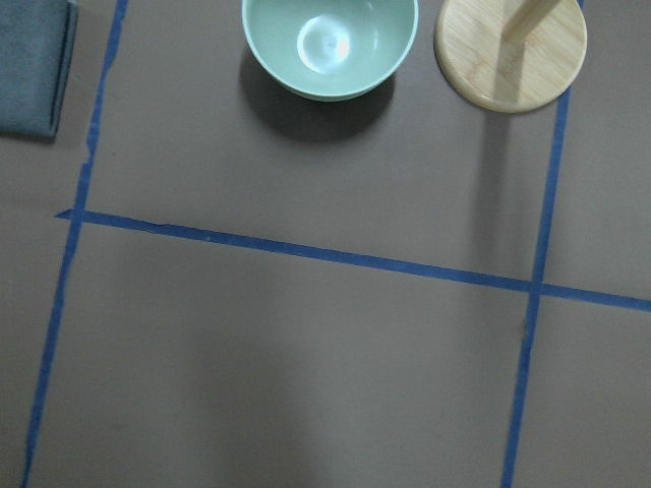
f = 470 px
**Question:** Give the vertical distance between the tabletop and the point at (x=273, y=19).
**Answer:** 2.2 cm.

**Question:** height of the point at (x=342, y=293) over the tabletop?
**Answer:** 0.0 cm.

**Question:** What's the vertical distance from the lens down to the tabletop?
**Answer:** 40.7 cm.

